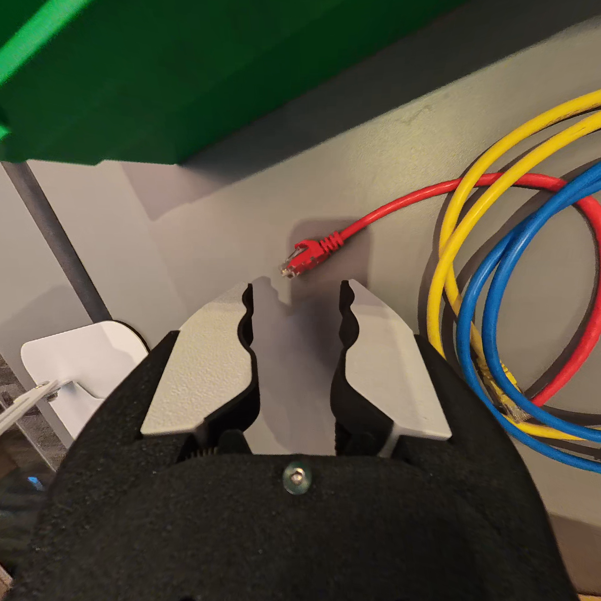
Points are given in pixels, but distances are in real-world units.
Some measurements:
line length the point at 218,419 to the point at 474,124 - 6 inches.
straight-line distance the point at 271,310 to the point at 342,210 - 3 inches.
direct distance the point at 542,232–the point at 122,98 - 7 inches.
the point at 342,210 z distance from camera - 6 inches.
